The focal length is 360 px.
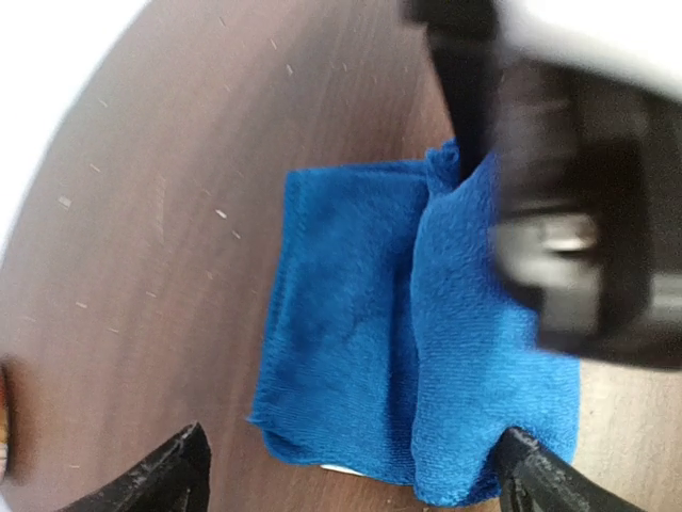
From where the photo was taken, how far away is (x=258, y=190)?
0.691ft

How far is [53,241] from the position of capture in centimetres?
28.4

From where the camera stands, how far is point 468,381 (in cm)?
8.9

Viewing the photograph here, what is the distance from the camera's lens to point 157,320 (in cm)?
20.5

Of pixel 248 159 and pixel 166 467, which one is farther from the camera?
pixel 248 159

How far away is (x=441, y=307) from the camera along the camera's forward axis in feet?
0.333

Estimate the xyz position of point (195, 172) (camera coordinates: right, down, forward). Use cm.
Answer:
(-11.1, -6.8, 23.5)

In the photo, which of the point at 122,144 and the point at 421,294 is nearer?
the point at 421,294

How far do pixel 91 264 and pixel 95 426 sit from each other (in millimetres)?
132

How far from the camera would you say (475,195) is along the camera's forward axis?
10.1 cm

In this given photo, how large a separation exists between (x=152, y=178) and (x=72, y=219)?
0.123 meters

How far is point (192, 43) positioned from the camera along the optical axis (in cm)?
31.3

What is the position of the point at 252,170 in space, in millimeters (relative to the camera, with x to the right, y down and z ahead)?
(-63, -62, 218)

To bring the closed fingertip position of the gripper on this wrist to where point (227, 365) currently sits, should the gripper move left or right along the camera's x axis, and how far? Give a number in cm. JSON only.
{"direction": "left", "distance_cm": 6.7}

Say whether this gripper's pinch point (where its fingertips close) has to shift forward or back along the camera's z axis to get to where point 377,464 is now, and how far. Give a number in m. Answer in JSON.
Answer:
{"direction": "forward", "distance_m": 0.038}

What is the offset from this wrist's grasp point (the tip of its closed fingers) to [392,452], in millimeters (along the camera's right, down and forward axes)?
(16, 21, 37)

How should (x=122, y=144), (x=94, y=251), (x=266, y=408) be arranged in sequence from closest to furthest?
(x=266, y=408)
(x=94, y=251)
(x=122, y=144)

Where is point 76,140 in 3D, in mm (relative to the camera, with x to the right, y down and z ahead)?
(-343, -159, 340)

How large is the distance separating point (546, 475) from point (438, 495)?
0.115ft

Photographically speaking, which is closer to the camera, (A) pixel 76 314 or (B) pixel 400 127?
(B) pixel 400 127

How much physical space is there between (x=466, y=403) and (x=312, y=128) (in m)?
0.184

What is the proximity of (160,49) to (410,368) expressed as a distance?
1.455ft

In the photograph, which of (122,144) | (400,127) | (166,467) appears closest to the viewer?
(166,467)

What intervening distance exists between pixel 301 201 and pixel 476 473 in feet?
0.490

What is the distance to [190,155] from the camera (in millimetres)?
244

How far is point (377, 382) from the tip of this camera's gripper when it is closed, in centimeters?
5.0

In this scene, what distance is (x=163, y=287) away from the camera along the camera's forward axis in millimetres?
212
